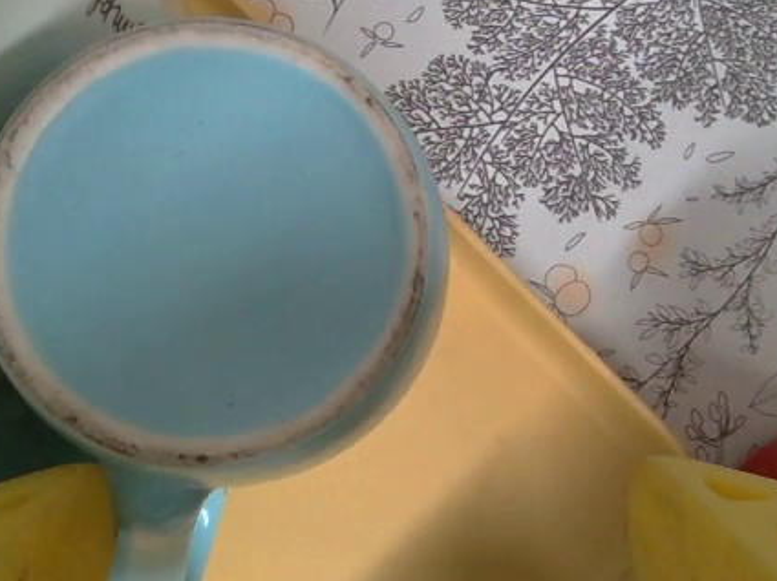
In the robot's view, is the mug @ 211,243 wider than 10 centimetres?
Answer:
No.
The yellow tray @ 457,541 is the target. Which way does the mug have to move in the image to reach it, right or left?
Answer:
right
Does sliding the yellow tray @ 457,541 across to the mug bring it closer to the camera or take it farther from the camera?
Answer:
closer
To get to the yellow tray @ 457,541, what vertical direction in the photo does the mug need to move in?
Answer:
down
